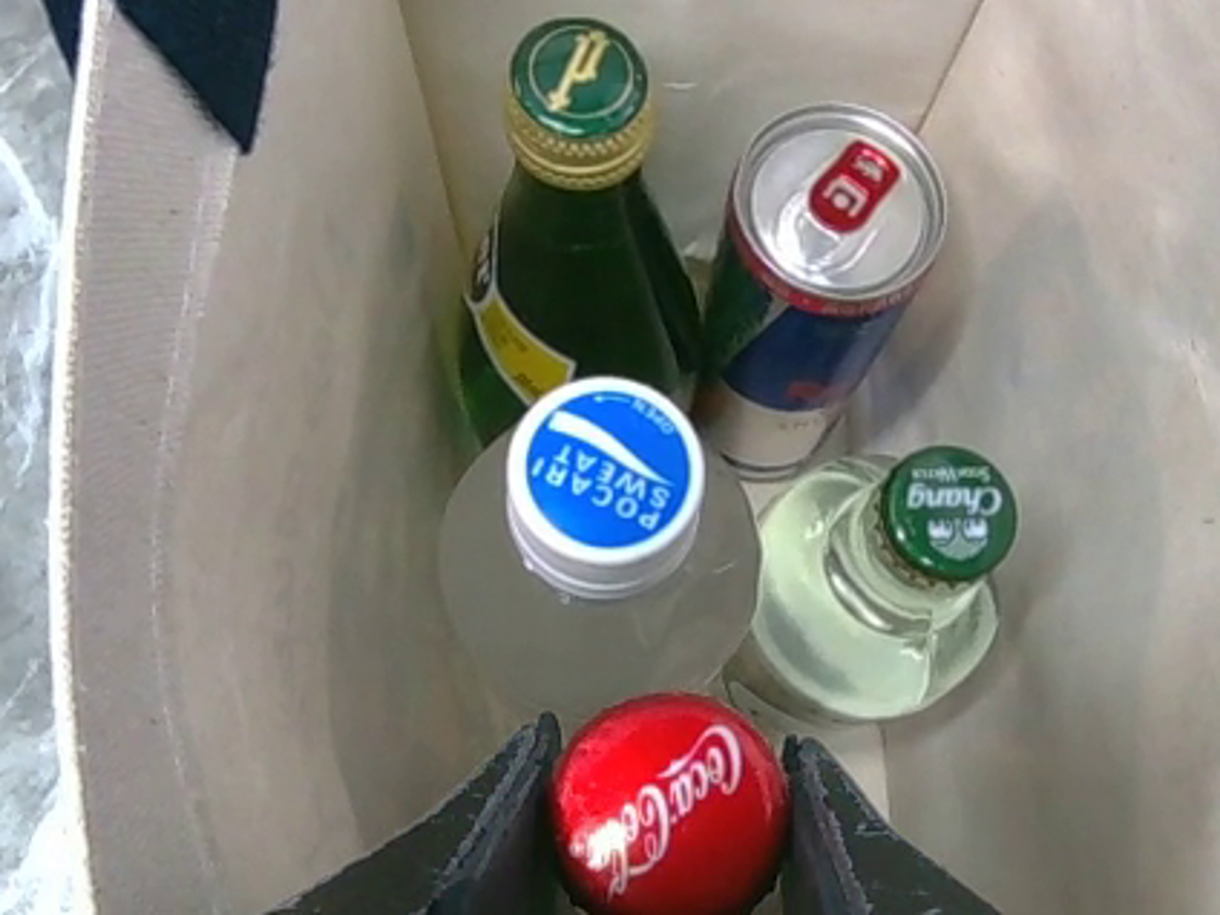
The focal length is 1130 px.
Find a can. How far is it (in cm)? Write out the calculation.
Location: (832, 228)
Endpoints: (719, 240), (886, 336)
Apparent size = √((886 - 719)² + (336 - 240)²) = 193 px
Actual size ≈ 4.9 cm
Distance = focal length × actual size / apparent size = 1130 × 4.9 / 193 = 28.7 cm
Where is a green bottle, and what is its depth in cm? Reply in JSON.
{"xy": [576, 292], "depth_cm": 25.0}
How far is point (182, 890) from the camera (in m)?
0.12
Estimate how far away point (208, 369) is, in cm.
13.1
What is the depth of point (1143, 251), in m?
0.22
